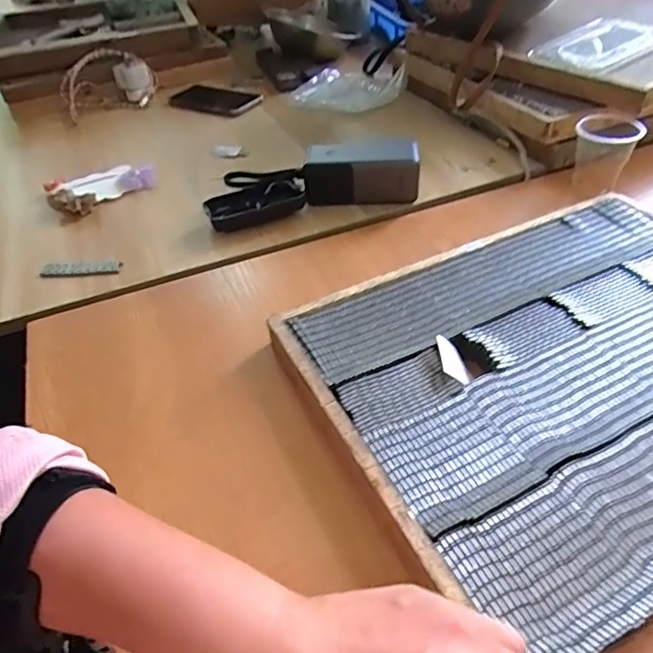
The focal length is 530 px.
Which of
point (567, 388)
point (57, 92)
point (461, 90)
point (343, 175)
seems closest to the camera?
point (567, 388)

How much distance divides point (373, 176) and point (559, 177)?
0.240m

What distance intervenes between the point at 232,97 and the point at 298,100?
0.122 meters

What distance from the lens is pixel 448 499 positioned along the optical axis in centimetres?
31.9

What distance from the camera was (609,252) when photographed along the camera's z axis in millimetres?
483

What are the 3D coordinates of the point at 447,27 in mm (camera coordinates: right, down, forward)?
(182, -451, 792)

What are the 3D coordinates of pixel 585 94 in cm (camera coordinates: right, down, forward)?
(32.1, -28.8, 65.3)

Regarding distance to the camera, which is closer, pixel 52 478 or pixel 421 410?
pixel 52 478

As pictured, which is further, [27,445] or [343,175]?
[343,175]

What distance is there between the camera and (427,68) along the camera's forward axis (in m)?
0.831

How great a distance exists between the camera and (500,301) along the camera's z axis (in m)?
0.446

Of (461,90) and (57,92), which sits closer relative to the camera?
(461,90)

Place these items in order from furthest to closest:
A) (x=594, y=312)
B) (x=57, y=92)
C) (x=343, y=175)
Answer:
(x=57, y=92)
(x=343, y=175)
(x=594, y=312)

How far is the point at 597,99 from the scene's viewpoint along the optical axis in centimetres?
64.2

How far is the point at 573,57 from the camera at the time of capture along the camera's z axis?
2.315 ft

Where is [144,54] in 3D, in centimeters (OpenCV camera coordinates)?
(-31.8, -47.4, 91.6)

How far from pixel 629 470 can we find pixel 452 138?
517mm

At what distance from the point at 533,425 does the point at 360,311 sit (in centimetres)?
16.4

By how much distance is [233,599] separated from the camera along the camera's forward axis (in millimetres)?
209

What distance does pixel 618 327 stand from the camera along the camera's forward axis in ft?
1.380

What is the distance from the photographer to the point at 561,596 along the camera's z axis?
10.91 inches

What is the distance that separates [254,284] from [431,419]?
0.246 m

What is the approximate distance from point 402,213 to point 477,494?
36.5cm
